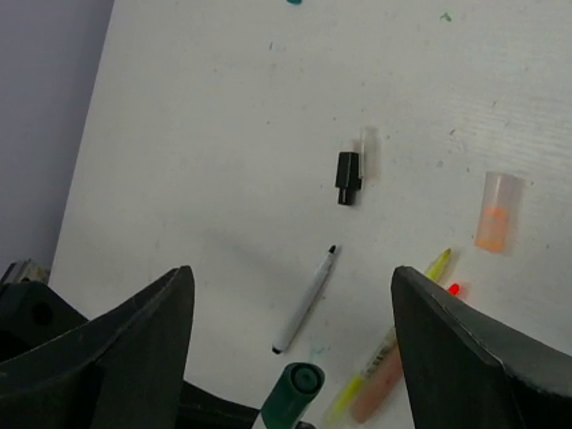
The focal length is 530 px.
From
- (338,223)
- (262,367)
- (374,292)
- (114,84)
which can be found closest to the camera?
(374,292)

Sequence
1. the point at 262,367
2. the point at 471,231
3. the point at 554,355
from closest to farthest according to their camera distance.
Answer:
the point at 554,355, the point at 471,231, the point at 262,367

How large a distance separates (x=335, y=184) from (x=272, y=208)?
63 mm

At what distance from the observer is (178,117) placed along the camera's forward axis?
0.510 meters

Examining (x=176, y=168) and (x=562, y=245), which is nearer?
(x=562, y=245)

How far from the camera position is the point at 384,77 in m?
0.324

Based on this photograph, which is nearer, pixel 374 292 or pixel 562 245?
pixel 562 245

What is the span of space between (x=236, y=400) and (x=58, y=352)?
0.334m

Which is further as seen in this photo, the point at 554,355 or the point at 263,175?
the point at 263,175

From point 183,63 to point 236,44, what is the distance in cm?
8.9

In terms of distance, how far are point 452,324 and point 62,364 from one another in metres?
0.067

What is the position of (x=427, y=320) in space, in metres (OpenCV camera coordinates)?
(0.029, 0.022, 0.109)

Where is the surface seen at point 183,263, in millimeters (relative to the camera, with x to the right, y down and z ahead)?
(-92, 43, 474)

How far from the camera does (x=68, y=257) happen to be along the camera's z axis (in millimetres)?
680

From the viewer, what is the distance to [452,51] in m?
0.289

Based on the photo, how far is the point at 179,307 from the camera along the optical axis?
0.416 feet

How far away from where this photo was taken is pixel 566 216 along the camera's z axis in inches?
9.31

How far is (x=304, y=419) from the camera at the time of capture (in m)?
0.345

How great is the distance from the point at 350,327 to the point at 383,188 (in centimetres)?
8.7

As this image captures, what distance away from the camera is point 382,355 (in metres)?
0.297

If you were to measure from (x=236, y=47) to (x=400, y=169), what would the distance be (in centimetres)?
21.5

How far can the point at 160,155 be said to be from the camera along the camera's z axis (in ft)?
1.731

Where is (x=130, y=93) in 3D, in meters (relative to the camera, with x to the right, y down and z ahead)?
(-0.179, -0.139, 0.600)
